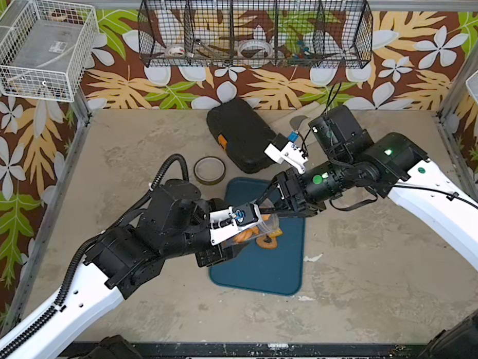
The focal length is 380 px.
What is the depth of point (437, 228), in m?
0.489
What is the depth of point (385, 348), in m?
0.816
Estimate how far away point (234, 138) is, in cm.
108.6
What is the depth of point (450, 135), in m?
1.243
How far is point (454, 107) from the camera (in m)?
1.224
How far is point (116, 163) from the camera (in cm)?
110.7
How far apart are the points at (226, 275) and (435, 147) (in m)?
0.757
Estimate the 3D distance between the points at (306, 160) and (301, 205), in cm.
8.5
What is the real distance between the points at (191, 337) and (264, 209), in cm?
38.7
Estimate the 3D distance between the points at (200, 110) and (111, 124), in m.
0.287
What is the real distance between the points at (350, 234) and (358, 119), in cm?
42.3
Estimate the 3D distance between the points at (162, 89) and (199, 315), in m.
0.691
